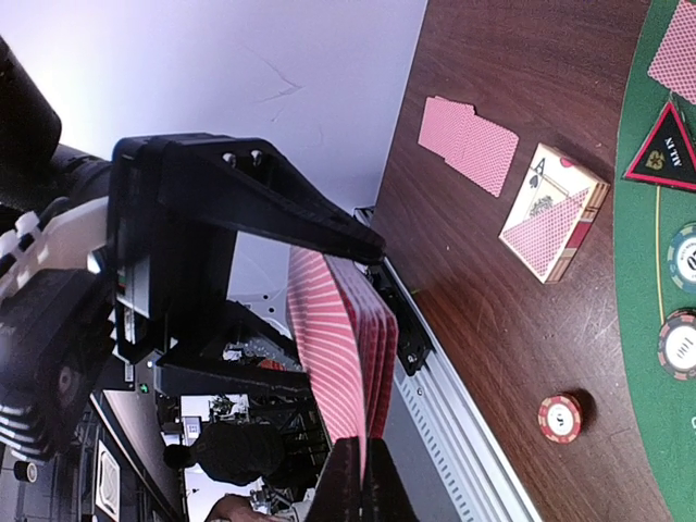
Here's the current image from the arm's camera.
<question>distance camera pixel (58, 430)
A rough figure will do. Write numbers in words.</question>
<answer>Sixty-seven millimetres.</answer>
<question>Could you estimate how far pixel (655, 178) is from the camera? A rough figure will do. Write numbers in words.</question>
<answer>One hundred seventy-three millimetres.</answer>
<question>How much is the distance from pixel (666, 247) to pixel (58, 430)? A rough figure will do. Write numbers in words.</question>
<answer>Three hundred millimetres.</answer>
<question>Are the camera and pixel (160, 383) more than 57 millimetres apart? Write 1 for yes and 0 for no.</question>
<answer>1</answer>
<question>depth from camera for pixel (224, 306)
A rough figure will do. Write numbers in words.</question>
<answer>One hundred eighty-eight millimetres.</answer>
